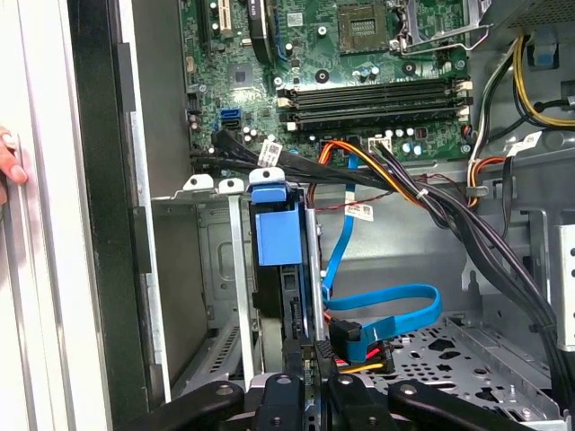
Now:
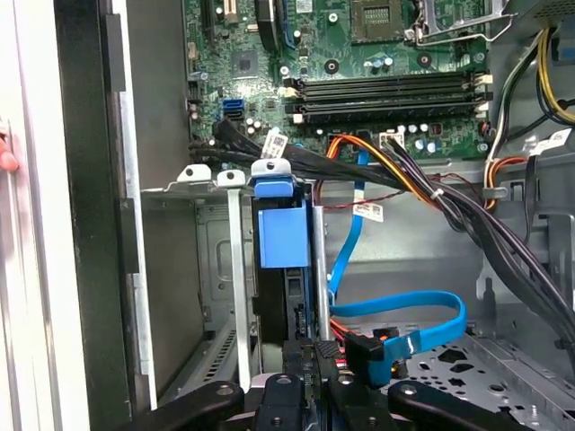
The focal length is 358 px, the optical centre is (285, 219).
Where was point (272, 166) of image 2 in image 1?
[268, 174]
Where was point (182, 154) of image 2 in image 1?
[184, 163]
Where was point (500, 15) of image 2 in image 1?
[477, 26]
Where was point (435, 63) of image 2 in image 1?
[419, 70]
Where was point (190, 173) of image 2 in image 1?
[194, 182]
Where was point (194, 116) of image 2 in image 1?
[194, 126]
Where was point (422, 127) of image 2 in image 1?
[408, 131]
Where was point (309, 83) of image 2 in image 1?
[301, 93]
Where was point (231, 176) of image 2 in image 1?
[231, 184]
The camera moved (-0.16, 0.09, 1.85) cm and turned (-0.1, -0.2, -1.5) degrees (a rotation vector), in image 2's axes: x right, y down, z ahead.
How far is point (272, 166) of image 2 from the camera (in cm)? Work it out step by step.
Same point in image 1: (268, 174)
Lens distortion: small
Corrected for the turn = (268, 174) rotated by (0.1, 0.2, 1.5) degrees = (270, 173)
Disparity in y = 173 - 166 = 7 px, too small to triangulate
Depth ≈ 15.9 cm
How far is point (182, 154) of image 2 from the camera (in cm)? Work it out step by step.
Same point in image 1: (184, 163)
Lens distortion: small
Corrected for the turn = (184, 163) rotated by (0.1, 0.2, 1.5) degrees = (187, 160)
Disparity in y = 160 - 154 = 6 px, too small to triangulate
Depth ≈ 26.7 cm
